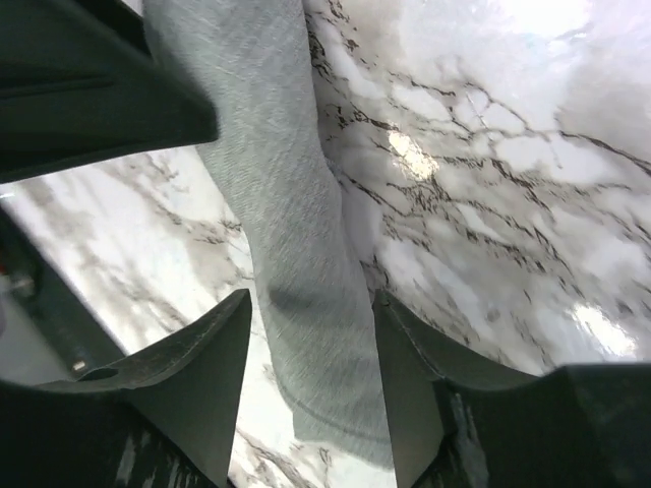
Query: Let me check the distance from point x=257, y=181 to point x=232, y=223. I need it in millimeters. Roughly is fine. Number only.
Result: 79
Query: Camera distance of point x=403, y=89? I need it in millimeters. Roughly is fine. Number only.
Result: 147
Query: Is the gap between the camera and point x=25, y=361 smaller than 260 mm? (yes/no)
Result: no
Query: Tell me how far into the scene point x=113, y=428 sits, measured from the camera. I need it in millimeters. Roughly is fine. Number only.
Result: 55
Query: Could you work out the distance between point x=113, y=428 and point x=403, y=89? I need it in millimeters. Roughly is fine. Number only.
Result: 137
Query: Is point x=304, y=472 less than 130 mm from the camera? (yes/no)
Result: no
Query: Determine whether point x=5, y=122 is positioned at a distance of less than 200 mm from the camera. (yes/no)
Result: yes
